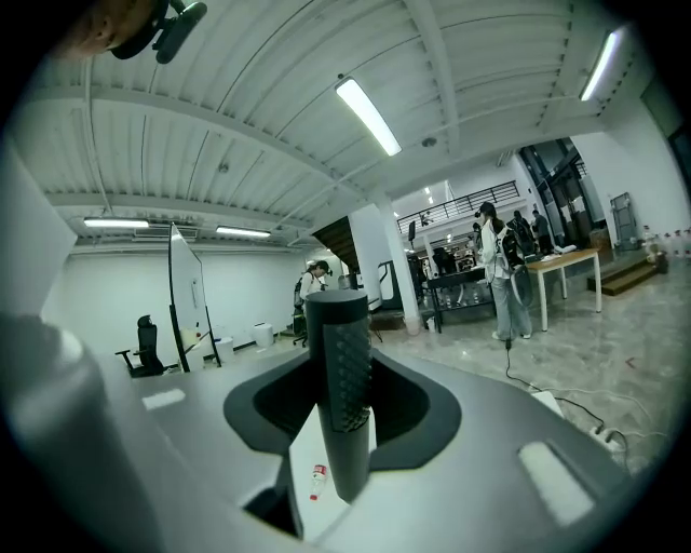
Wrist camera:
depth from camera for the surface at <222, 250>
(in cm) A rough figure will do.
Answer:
about 345 cm
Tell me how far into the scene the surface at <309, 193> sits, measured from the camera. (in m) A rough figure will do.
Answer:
about 2.92 m
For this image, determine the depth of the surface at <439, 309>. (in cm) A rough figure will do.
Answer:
about 235 cm
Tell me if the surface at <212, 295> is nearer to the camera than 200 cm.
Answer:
no
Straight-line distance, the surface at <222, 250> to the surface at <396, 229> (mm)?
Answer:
about 4016 mm
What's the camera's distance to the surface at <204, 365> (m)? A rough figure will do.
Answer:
about 2.49 m
